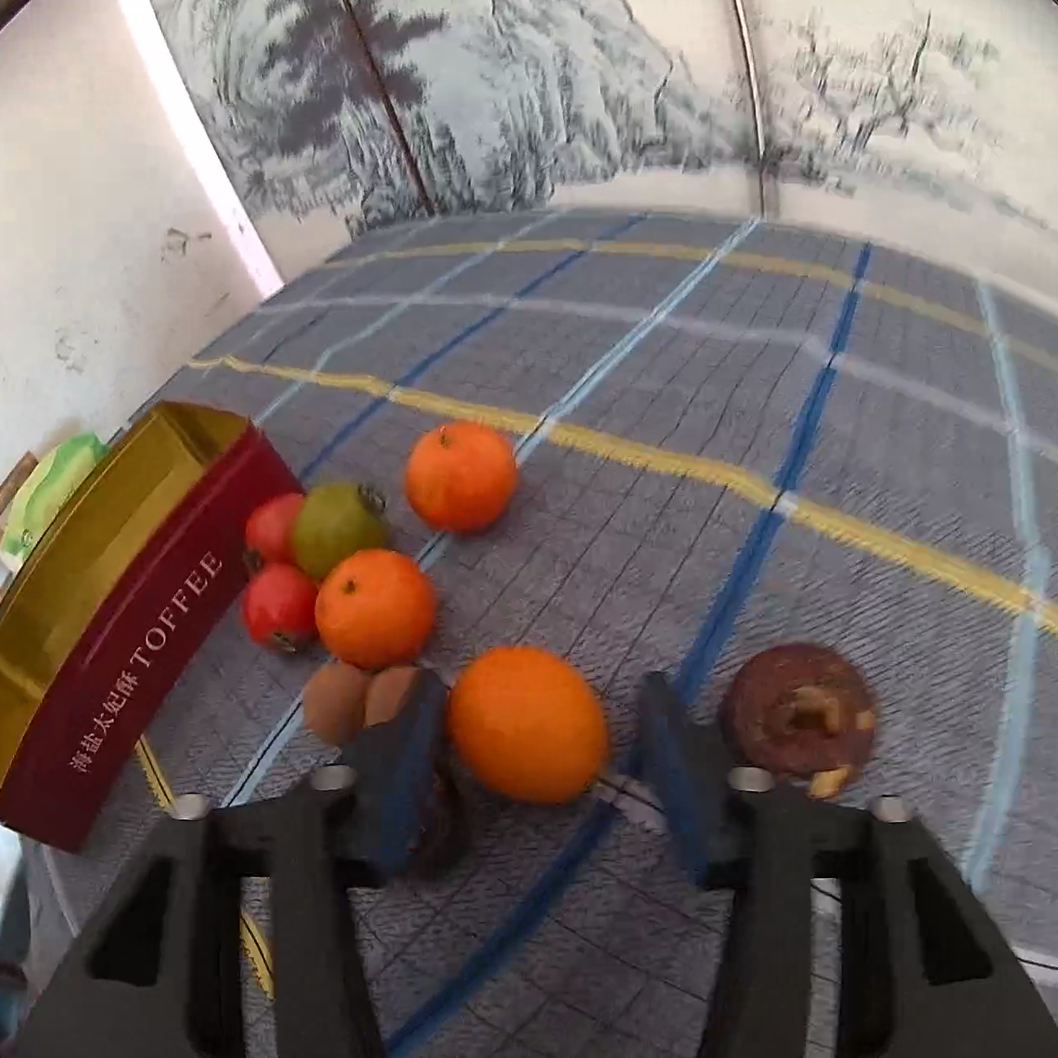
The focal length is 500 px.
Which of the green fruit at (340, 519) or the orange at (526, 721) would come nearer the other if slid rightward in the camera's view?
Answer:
The green fruit.
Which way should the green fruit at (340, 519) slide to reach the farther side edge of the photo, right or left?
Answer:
Right.
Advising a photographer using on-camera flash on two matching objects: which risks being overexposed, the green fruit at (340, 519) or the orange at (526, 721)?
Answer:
The orange.
